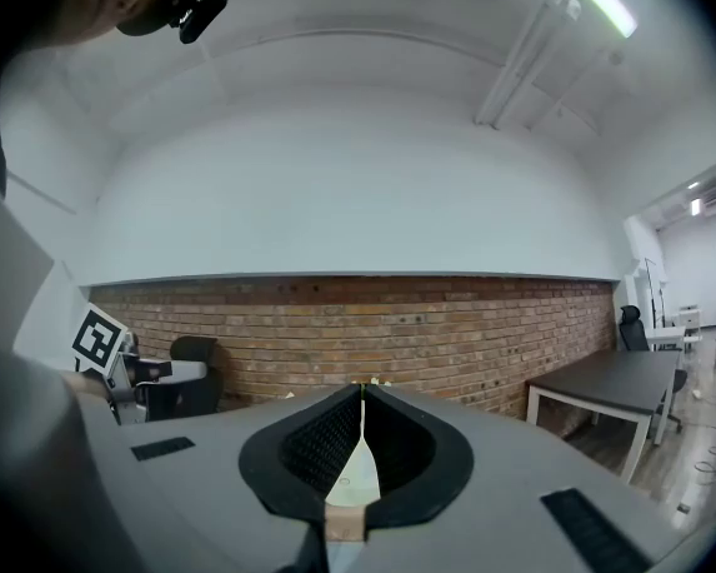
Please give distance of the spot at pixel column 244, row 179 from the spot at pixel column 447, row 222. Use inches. Just about 46 inches.
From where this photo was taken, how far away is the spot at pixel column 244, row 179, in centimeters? It's 94 centimeters away.
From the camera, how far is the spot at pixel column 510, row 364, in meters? Approximately 0.90 meters.
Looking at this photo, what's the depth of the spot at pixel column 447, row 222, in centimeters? The depth is 92 centimeters.
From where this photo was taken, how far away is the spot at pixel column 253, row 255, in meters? That's 0.86 meters.
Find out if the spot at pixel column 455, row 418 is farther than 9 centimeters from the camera No
